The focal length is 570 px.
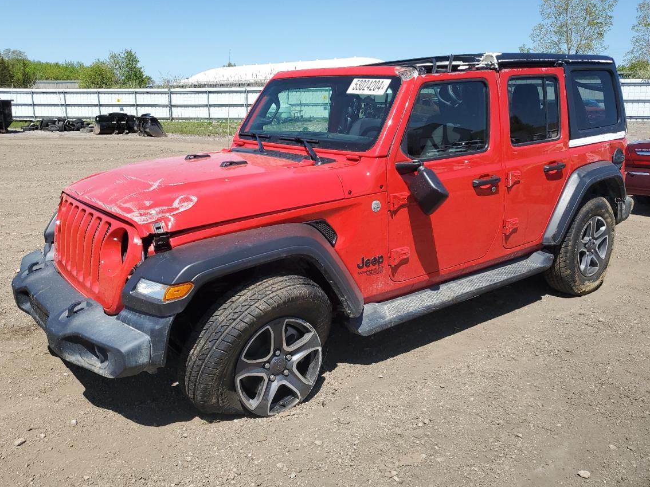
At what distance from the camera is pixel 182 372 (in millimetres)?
3071

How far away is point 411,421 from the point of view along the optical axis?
11.0 ft

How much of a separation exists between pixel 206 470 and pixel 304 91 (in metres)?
2.80

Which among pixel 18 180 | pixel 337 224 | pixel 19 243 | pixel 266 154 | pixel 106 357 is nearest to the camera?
pixel 106 357

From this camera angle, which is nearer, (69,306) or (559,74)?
(69,306)

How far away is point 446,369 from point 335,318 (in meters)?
0.85

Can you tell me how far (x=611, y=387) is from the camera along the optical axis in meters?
3.74

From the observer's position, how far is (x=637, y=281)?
5.74 meters

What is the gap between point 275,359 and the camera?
10.7 feet

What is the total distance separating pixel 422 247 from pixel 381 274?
1.25 ft

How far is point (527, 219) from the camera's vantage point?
460cm

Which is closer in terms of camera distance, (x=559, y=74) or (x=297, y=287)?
(x=297, y=287)

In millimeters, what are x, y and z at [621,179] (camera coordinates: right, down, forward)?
(2781, -601, 5363)

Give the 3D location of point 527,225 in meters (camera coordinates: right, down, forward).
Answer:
(1.63, -0.15, 4.62)

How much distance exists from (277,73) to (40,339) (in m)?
2.85

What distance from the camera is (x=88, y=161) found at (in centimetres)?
1430

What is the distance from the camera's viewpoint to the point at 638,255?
6.59m

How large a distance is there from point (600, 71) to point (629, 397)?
316 cm

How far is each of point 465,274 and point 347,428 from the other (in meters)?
1.65

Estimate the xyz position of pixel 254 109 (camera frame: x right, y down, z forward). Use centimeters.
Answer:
(-60, -113, 482)

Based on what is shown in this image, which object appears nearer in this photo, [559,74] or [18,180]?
[559,74]

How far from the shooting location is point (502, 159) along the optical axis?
4.29m

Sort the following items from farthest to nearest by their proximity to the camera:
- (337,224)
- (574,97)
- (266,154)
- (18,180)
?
(18,180)
(574,97)
(266,154)
(337,224)
